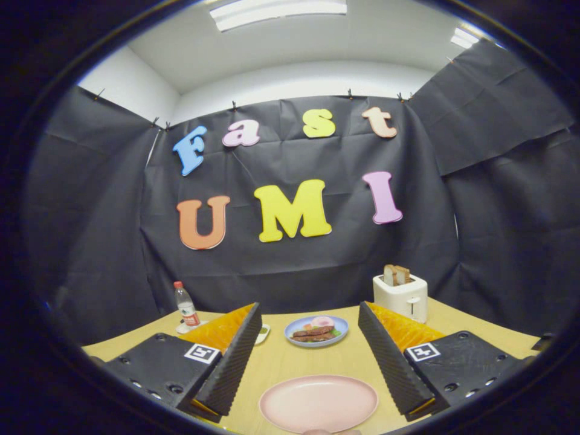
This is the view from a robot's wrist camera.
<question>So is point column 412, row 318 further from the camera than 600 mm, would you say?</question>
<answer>No</answer>
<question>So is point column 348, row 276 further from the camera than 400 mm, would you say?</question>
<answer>Yes</answer>
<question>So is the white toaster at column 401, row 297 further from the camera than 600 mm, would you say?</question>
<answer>No</answer>
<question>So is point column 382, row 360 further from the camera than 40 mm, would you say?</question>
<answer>Yes</answer>
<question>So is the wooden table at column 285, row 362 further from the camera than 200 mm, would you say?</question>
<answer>Yes</answer>
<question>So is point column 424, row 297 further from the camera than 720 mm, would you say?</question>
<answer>No</answer>
